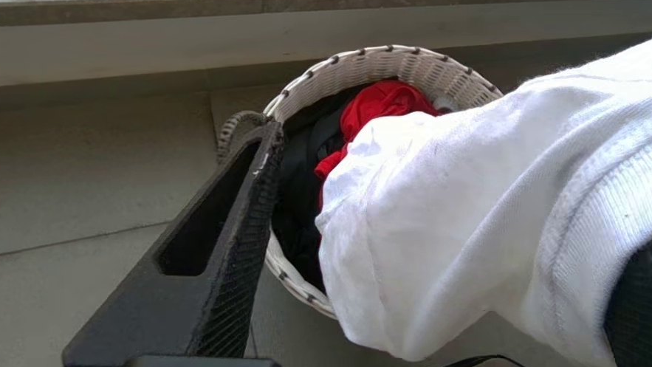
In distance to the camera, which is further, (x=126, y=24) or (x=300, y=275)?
(x=126, y=24)

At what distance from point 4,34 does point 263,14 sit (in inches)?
14.16

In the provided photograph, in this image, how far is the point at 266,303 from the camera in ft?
2.815

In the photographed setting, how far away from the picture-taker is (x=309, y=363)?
2.738 ft

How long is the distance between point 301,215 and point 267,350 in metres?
0.316

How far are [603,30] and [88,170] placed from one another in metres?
1.195

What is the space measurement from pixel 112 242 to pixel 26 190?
0.169 metres

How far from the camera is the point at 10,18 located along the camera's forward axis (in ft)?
2.214

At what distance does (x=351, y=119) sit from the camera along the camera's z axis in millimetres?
624

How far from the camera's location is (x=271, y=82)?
1009 millimetres

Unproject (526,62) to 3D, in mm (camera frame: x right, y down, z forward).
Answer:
(522, -316, 1187)

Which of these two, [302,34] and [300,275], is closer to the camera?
[300,275]

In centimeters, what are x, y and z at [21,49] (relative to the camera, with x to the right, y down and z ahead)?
(-44.6, -20.0, 74.7)

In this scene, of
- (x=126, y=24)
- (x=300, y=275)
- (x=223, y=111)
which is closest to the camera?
(x=300, y=275)

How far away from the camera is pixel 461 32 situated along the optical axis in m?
0.979

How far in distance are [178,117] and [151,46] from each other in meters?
0.182

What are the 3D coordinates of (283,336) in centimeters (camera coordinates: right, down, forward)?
(-7.0, 26.0, 84.5)

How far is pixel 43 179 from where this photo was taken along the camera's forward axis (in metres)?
0.879

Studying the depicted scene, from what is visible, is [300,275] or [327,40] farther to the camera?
[327,40]

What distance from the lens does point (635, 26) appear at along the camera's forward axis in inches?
44.57

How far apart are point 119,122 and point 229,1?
0.351m

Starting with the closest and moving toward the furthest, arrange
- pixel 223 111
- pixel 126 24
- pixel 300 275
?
pixel 300 275 → pixel 126 24 → pixel 223 111

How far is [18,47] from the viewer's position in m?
0.742
